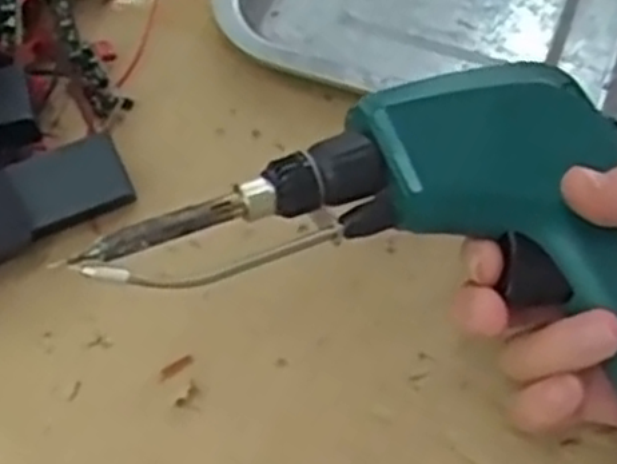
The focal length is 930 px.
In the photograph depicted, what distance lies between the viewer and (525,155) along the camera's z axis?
312mm

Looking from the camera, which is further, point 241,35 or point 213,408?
point 241,35

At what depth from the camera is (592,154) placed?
31.8cm

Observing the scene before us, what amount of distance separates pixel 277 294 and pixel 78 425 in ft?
0.282

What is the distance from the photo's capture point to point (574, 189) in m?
0.285

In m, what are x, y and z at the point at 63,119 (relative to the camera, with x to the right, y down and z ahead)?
(-0.107, -0.050, 0.420)

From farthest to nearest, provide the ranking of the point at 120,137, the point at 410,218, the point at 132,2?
the point at 132,2 > the point at 120,137 > the point at 410,218

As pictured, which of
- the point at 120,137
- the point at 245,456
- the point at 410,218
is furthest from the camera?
the point at 120,137

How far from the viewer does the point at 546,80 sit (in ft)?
1.044

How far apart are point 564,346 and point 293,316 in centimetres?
11.2

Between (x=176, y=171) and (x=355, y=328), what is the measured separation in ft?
0.349

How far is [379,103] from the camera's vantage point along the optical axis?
0.982 feet

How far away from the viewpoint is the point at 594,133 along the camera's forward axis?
1.047 ft

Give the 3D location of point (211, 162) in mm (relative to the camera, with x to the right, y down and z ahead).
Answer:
(-41, -30, 407)

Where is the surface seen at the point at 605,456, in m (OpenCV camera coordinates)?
(0.108, 0.081, 0.331)

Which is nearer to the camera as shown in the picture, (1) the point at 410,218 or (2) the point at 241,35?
(1) the point at 410,218

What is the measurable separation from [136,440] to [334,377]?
0.243 feet

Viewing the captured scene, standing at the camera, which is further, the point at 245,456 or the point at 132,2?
the point at 132,2

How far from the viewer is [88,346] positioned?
358 mm

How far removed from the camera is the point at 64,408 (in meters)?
0.346

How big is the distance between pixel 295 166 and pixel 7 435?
0.483 ft

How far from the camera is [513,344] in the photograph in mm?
309

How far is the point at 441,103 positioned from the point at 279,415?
5.04 inches
